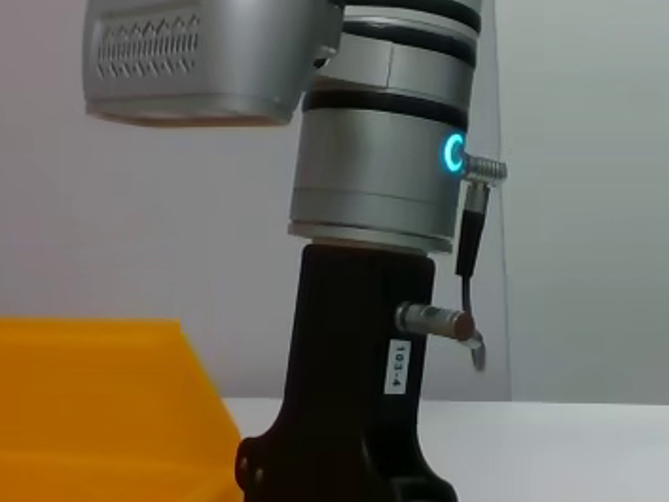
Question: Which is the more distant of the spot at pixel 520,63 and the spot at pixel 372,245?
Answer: the spot at pixel 520,63

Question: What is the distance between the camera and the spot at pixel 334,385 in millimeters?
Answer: roughly 364 millimetres

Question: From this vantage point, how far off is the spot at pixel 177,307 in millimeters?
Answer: roughly 873 millimetres

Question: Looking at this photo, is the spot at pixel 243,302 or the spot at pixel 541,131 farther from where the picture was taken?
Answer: the spot at pixel 541,131

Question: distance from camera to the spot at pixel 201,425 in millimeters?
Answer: roughly 491 millimetres

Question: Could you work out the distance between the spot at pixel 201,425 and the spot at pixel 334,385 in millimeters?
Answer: roughly 142 millimetres

